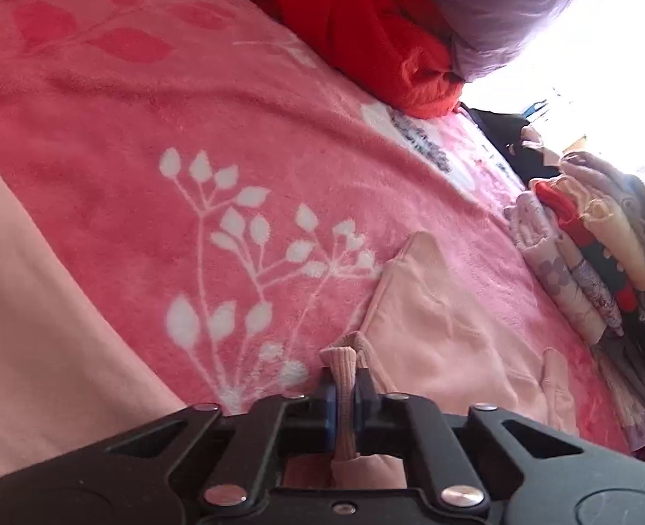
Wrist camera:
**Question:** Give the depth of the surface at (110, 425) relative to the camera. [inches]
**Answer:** About 3.5 inches

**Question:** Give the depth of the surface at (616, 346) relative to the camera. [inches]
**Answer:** About 19.5 inches

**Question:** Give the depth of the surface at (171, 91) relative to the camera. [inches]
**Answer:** About 7.7 inches

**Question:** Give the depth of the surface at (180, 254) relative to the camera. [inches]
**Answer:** About 6.0 inches

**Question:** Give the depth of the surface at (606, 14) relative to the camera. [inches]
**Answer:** About 81.7 inches

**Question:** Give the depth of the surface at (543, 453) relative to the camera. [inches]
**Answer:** About 2.7 inches

